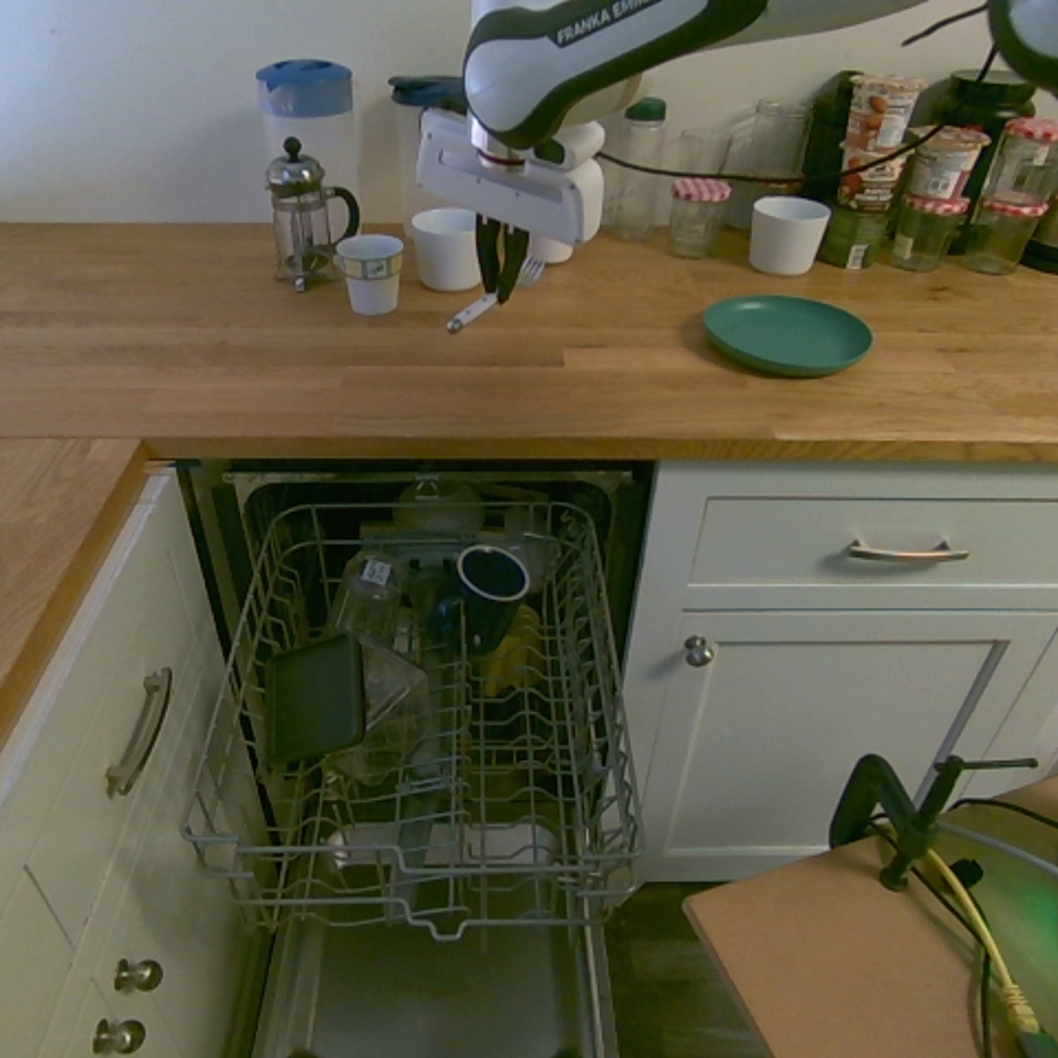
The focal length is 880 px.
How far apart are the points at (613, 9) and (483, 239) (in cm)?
34.9
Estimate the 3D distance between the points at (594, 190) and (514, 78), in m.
0.197
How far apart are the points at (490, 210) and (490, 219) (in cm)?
1.6
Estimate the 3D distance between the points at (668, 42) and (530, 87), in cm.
11.3
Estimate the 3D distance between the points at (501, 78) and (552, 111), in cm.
4.6
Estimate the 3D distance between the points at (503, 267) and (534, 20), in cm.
31.4
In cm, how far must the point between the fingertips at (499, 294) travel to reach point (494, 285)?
1.3
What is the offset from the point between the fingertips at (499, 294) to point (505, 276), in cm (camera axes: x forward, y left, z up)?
-3.6, -0.6, 0.9
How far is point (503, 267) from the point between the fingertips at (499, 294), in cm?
4.5
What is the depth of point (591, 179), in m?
0.823
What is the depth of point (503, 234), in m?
0.908
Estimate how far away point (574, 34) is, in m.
0.614
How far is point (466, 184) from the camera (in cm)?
88.9
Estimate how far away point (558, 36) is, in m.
0.622
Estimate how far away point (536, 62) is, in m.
0.641
